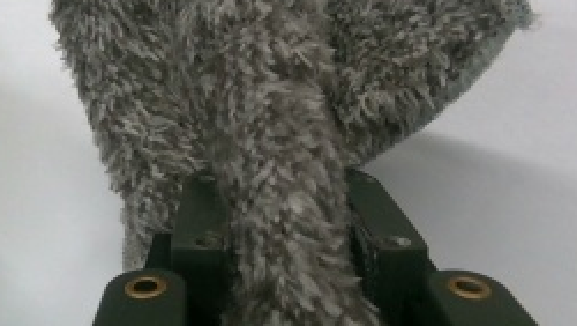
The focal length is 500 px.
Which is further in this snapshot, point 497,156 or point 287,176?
point 497,156

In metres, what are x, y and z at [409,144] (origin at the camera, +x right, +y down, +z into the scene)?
(0.040, -0.006, 0.173)

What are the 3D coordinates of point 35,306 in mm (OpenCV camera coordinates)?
(-93, 52, 173)

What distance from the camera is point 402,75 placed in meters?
0.102

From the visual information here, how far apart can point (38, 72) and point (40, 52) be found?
0.038 feet

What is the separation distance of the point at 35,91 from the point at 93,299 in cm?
10.3

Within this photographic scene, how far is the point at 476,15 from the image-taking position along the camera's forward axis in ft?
0.341

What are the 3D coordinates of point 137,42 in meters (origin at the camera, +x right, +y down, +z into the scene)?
(-0.029, -0.023, 0.092)

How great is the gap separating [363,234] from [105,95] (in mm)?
53

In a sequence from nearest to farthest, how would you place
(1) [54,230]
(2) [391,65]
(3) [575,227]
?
(2) [391,65] → (3) [575,227] → (1) [54,230]

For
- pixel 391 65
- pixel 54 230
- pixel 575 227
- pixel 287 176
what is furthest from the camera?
pixel 54 230

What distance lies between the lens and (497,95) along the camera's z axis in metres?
0.175

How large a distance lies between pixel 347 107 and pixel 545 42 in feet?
0.364

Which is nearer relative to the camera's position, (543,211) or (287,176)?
(287,176)

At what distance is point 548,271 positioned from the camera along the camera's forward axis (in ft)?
0.491

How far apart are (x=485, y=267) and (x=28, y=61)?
0.681 feet

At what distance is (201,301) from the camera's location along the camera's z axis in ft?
0.240

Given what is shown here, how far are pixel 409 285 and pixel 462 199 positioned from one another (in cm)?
9.4

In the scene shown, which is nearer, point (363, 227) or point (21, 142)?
point (363, 227)

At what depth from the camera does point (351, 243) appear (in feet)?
0.262

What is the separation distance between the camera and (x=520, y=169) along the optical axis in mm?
163

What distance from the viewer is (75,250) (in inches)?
7.09

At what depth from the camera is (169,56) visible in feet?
0.304
